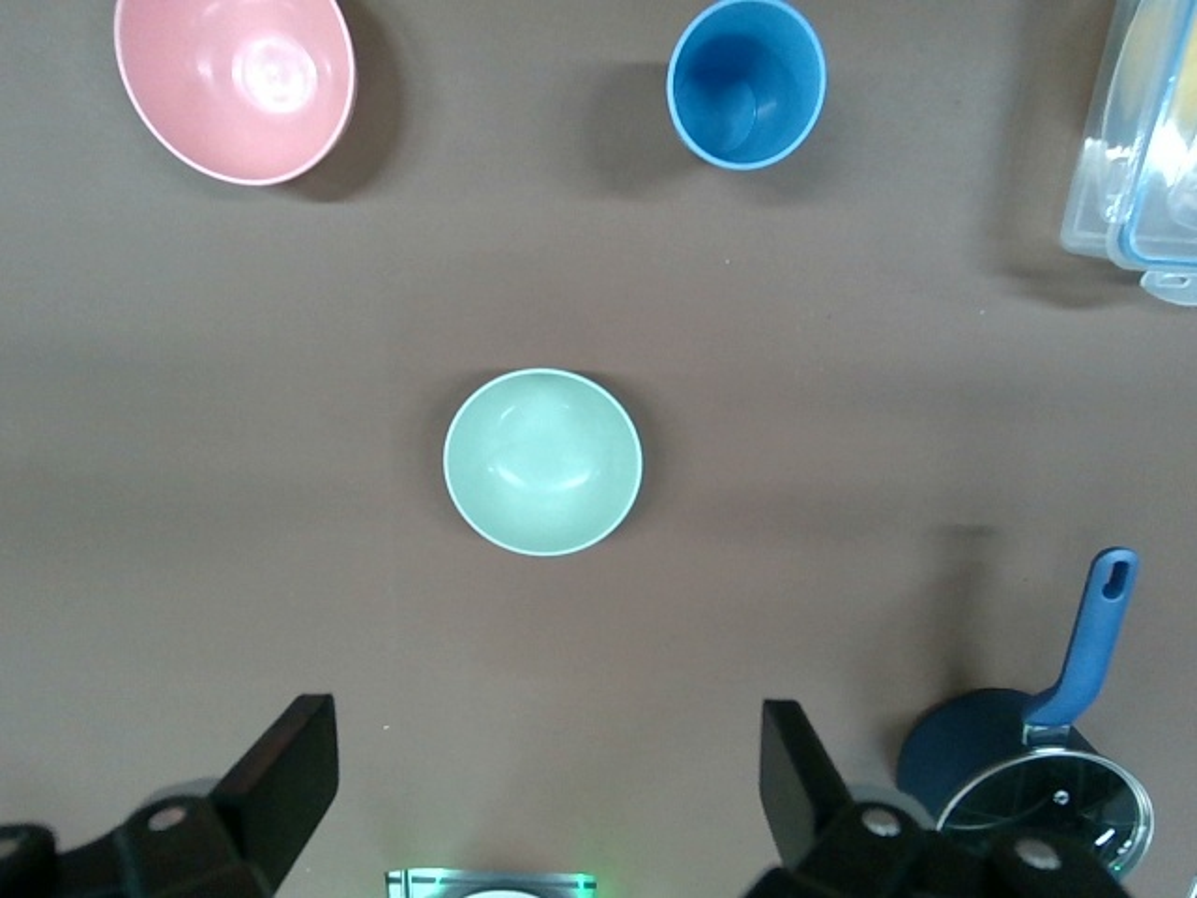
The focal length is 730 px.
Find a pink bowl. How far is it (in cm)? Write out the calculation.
Location: (244, 85)
Endpoints: (128, 92), (354, 92)
Apparent span = 354 - 128 = 226 px
Physical span ≈ 13.1 cm
Depth = focal length · physical span / apparent span = 730 · 13.1 / 226 = 42.3 cm
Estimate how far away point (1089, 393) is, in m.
0.538
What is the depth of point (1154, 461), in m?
0.556
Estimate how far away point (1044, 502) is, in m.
0.566
